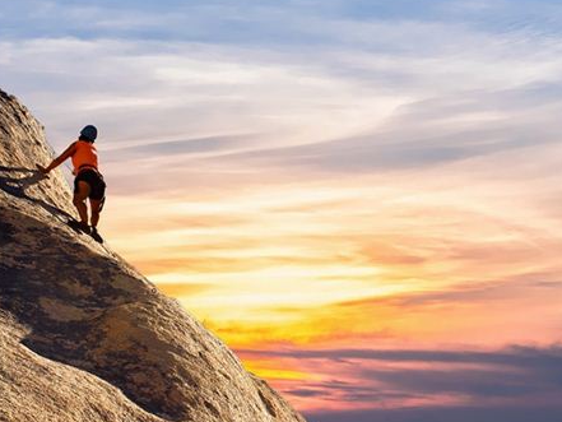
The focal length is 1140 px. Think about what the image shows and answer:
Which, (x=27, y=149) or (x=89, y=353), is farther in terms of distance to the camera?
(x=27, y=149)

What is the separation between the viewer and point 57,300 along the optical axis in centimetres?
2316

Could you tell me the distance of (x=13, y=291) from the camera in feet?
74.3

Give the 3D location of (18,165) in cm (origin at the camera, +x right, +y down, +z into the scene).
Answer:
(-630, -110, 2750)

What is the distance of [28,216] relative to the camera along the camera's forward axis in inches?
983

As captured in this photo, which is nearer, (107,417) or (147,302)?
(107,417)

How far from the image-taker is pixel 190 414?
69.3 ft

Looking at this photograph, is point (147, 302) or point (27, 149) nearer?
point (147, 302)

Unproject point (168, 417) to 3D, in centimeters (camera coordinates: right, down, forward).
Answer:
(-204, 376, 2081)

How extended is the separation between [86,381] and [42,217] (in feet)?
21.5

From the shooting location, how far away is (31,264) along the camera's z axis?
23.7 m

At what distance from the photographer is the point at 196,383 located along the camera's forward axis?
2210cm

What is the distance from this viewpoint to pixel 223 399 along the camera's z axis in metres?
22.6

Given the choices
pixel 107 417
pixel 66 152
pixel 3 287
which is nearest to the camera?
pixel 107 417

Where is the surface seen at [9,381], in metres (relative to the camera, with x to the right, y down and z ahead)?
(-4.30, 2.71, 18.14)

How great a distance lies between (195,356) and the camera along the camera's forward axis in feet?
75.0

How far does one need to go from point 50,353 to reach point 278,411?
8.23 meters

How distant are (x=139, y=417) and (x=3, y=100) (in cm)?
1225

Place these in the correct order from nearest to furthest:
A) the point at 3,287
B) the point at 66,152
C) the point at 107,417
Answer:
the point at 107,417
the point at 3,287
the point at 66,152

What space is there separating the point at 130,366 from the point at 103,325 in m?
1.23

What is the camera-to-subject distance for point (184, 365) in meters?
22.2

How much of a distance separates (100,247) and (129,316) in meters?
3.98

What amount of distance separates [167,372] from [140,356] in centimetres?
62
